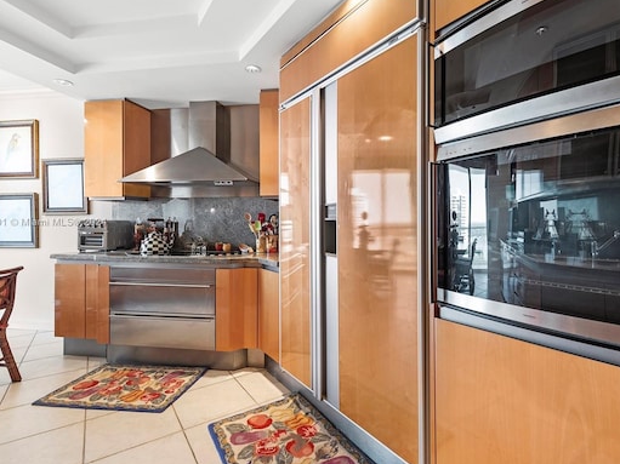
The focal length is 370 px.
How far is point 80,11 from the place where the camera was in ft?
7.76

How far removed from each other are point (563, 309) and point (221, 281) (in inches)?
91.7

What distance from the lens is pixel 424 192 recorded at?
137 cm

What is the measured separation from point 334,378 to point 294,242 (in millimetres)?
812

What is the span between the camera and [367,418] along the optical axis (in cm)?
171

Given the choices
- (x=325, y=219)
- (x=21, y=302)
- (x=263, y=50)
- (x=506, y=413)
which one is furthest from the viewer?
(x=21, y=302)

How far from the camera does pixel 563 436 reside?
0.96 metres

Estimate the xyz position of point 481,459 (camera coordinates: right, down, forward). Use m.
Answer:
(0.56, 0.74, 1.19)

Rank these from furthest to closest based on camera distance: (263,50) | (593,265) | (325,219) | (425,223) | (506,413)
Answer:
(263,50), (325,219), (425,223), (506,413), (593,265)

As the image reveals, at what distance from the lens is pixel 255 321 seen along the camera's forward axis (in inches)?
114

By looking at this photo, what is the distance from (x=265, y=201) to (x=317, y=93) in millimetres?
1743

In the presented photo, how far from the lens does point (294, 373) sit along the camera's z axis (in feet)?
7.76

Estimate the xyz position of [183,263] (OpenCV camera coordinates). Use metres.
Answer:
(-0.95, 0.24, 2.93)

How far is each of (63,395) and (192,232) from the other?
1642 mm

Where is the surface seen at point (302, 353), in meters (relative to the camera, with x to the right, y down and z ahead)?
(-0.04, 0.72, 2.25)

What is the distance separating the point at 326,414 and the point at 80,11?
2838mm

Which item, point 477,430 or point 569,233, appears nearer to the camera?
point 569,233

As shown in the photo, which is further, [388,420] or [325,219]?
[325,219]

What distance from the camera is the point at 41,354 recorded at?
3414 mm

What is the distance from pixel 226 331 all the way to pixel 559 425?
7.56 ft

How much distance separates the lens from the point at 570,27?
0.93 meters

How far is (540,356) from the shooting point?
1.01m
